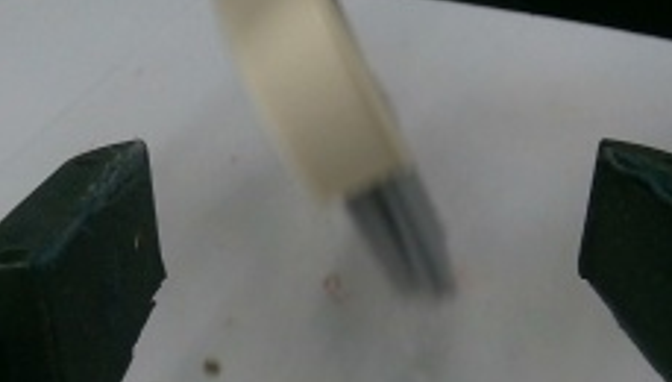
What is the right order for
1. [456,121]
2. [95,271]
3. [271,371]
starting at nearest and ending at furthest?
1. [95,271]
2. [271,371]
3. [456,121]

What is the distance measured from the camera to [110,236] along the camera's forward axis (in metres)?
0.089

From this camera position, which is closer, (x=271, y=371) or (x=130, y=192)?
(x=130, y=192)

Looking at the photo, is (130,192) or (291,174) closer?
(130,192)

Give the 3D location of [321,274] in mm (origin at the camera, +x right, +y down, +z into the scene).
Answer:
(-6, 37, 277)

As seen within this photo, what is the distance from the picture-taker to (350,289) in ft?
0.888

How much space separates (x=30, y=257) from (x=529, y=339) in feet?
0.710

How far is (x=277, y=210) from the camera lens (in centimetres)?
30.7

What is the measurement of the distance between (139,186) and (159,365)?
6.53 inches

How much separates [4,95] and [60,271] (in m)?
0.354

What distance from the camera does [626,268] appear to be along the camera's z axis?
9.8 cm

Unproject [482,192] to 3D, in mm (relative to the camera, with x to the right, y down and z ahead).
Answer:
(72, 1, 312)

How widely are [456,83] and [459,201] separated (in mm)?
98

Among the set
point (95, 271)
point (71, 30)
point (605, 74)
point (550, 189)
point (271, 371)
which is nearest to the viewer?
point (95, 271)

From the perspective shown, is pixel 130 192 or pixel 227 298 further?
pixel 227 298

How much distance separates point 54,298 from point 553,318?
223 mm

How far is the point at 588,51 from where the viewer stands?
1.311ft

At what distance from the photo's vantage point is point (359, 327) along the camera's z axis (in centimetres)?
25.7

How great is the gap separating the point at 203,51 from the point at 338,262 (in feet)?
0.648

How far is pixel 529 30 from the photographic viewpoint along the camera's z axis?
419mm

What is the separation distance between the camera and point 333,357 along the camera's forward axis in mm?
247

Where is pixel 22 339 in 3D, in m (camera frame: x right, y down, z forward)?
(-0.037, 0.017, 0.073)

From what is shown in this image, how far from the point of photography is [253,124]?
0.355 meters
